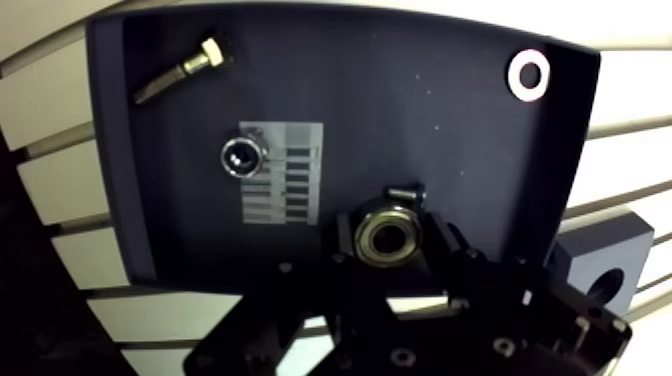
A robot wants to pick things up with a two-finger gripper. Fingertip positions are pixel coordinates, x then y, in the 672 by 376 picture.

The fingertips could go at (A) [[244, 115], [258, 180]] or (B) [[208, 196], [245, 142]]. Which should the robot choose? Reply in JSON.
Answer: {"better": "A", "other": "finger_hits_object"}

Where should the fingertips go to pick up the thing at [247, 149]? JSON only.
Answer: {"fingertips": [[203, 133], [291, 165]]}

